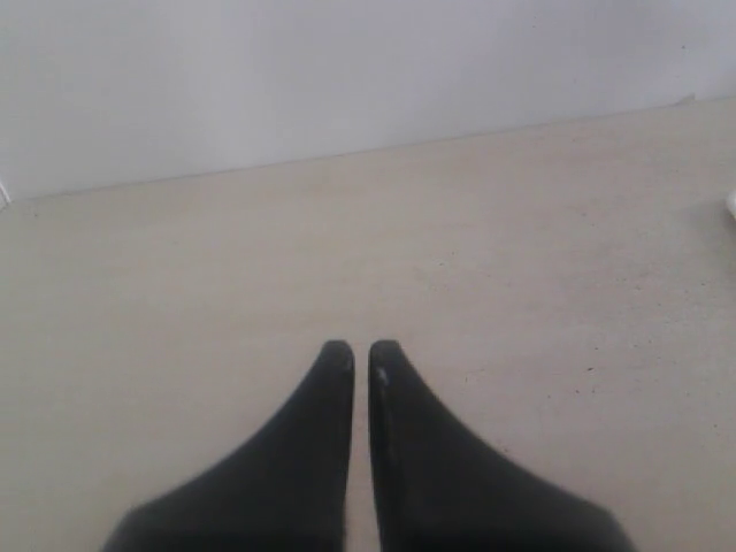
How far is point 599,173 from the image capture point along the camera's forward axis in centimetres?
55.6

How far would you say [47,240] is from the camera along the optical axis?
22.79 inches

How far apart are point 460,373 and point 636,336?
4.63 inches

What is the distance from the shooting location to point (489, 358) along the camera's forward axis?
37.0 centimetres

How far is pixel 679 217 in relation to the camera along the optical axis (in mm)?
474

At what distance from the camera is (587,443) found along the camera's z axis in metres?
0.310

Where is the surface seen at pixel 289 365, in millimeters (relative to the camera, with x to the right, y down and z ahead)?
(-52, 78, 389)

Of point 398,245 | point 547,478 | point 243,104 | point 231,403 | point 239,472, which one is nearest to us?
point 239,472

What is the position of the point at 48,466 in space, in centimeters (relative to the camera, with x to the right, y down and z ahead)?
(-19.1, 13.0, 34.5)

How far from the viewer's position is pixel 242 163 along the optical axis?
638mm

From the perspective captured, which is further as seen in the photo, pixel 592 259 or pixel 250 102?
pixel 250 102

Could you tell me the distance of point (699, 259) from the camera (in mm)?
427

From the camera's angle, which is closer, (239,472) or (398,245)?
(239,472)

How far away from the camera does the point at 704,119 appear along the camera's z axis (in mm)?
623

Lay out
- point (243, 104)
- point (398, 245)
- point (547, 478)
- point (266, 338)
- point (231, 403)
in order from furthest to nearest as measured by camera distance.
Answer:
point (243, 104), point (398, 245), point (266, 338), point (231, 403), point (547, 478)

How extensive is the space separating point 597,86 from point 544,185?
0.562 ft

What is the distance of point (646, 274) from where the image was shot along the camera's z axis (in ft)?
1.380

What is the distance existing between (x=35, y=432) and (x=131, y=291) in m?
0.146

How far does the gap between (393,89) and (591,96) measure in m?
0.225

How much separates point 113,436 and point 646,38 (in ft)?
2.039

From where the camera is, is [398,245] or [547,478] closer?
[547,478]

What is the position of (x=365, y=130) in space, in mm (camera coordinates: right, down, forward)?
(0, -135, 635)

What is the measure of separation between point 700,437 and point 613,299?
11.7 cm
